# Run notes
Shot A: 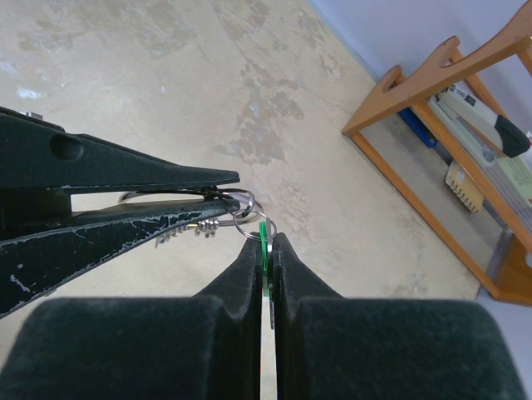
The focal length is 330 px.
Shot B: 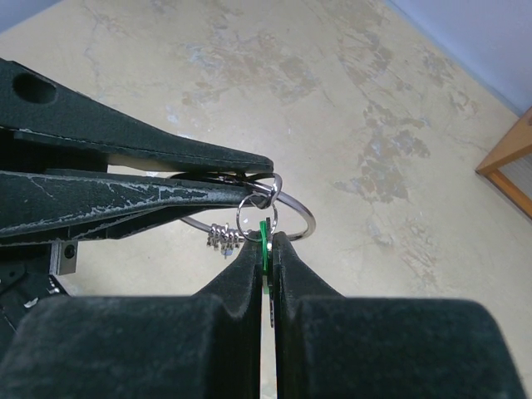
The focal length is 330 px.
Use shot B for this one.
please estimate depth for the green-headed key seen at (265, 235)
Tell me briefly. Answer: It's roughly 13.2 cm from the lens.
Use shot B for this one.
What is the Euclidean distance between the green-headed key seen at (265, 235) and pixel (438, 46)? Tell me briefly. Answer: Just about 62.3 cm.
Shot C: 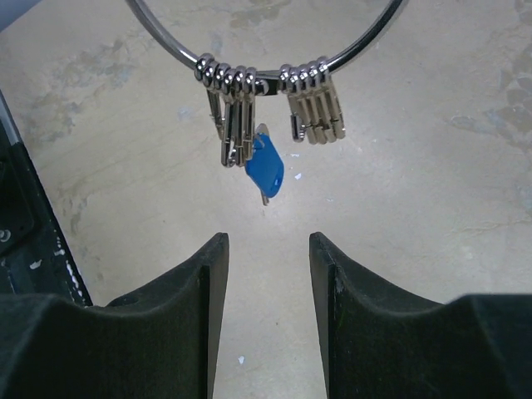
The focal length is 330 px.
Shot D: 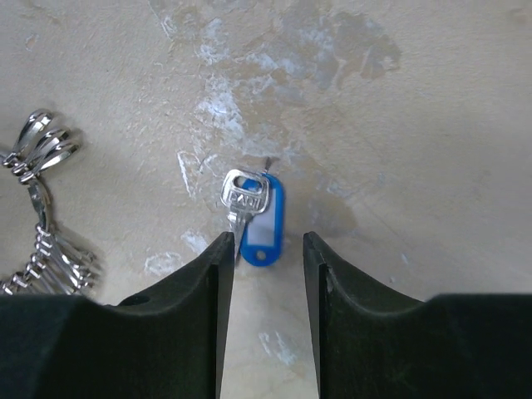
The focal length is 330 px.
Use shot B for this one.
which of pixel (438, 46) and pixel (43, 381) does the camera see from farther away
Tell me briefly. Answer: The farther one is pixel (438, 46).
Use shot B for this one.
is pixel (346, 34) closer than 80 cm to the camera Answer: Yes.
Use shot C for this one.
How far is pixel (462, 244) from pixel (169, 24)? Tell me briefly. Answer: 40.7 cm or so.
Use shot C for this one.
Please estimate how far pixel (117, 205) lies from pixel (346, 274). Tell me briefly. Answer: They're about 30.8 cm apart.
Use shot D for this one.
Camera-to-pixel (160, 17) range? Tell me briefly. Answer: It's 16.0 cm away.
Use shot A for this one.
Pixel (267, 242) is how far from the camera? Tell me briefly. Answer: Approximately 12.7 cm.
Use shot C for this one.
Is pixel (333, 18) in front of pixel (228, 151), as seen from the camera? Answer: No.
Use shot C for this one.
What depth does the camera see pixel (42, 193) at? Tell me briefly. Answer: The depth is 36.8 cm.
